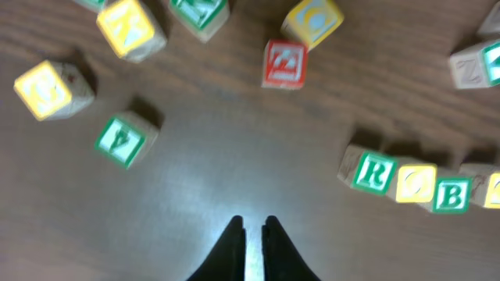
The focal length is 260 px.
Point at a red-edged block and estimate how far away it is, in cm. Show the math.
Location: (285, 54)
Edge pixels: (283, 88), (287, 42)
Span in pixels = √((287 − 283)² + (88 − 42)²) = 46 px
Real span ≈ 3.2 cm
Distance from the camera = focal length × real span ÷ span in pixels = 260 × 3.2 ÷ 46 = 18.1 cm
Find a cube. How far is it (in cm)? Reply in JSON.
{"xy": [52, 89], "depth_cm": 17.9}
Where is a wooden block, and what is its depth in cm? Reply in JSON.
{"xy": [127, 23], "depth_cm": 17.3}
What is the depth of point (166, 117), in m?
0.21
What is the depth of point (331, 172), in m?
0.23
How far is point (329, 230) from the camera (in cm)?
23.7
